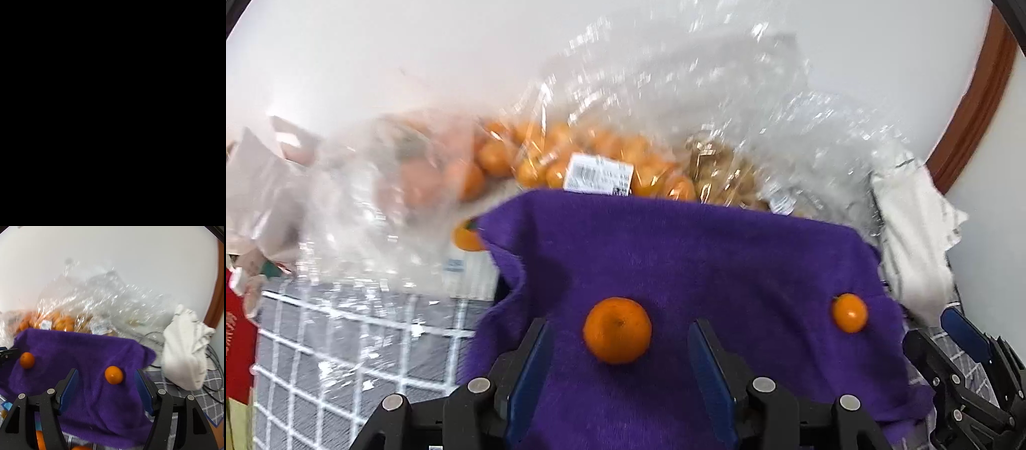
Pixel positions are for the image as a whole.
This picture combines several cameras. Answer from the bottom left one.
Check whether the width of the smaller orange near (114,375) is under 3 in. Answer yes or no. Yes
